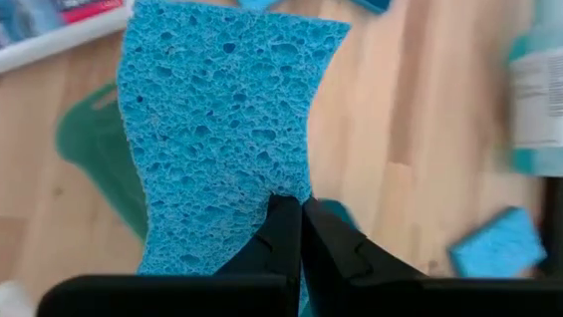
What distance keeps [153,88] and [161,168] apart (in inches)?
1.16

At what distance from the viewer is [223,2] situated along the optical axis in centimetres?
30.1

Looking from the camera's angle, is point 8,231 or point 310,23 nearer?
point 310,23

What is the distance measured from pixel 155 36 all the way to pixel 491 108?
0.405 meters

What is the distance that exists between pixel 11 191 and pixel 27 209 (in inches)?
0.73

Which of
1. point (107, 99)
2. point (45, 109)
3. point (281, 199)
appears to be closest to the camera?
point (281, 199)

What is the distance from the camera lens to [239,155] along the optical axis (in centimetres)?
11.5

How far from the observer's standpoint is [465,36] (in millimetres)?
384

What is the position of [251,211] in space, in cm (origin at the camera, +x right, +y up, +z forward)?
(-1.1, -1.9, 11.5)

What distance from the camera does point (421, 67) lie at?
36.5 cm

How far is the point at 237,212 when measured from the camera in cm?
11.6

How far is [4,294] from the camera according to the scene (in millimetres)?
218

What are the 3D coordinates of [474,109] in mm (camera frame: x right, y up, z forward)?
(226, 58, 385)

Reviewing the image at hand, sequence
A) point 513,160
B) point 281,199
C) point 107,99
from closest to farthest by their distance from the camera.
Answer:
1. point 281,199
2. point 107,99
3. point 513,160

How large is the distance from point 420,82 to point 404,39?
5.0 centimetres

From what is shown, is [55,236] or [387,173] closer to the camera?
[55,236]

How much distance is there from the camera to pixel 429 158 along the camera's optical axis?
36.5 centimetres

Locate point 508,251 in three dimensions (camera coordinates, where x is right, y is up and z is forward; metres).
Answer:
(0.255, -0.105, 0.372)

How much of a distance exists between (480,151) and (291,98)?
35.7 cm

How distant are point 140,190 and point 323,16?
0.244m

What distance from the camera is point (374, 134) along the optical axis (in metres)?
0.345

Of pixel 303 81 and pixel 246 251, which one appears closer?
pixel 246 251

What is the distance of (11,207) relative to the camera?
0.249 meters
